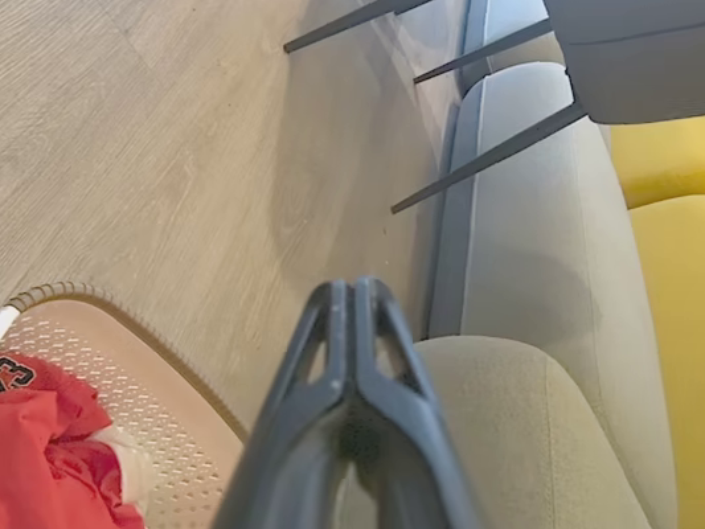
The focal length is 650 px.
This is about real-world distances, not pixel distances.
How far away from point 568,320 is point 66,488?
32.02 inches

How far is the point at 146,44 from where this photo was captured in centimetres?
78.4

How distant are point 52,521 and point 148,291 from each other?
0.294 meters

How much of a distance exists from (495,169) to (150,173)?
893 mm

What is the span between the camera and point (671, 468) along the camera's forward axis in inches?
48.69

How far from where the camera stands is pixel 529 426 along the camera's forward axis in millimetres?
667

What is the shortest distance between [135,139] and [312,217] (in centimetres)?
34.7

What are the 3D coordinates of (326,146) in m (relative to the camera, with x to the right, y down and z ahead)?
(-0.047, -0.207, 1.112)

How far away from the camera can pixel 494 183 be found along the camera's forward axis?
4.625 feet

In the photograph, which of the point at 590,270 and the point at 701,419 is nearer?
the point at 590,270

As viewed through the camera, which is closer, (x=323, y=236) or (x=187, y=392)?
(x=187, y=392)

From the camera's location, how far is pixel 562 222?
1231 mm

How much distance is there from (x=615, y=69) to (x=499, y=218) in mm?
405

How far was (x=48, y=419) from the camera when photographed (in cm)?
46.5

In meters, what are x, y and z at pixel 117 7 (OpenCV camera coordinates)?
(-0.282, -0.308, 0.755)

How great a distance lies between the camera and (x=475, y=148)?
1539mm

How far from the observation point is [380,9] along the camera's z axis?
1.037m

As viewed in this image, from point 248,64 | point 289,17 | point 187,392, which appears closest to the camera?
point 187,392

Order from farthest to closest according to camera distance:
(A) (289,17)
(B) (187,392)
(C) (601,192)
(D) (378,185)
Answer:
(C) (601,192) > (D) (378,185) > (A) (289,17) > (B) (187,392)

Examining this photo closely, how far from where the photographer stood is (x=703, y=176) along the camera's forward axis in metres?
2.032

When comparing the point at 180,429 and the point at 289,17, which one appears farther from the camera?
the point at 289,17

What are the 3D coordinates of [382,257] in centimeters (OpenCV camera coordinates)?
(5.5, -1.6, 119.6)

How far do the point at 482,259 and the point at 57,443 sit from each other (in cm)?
89.4
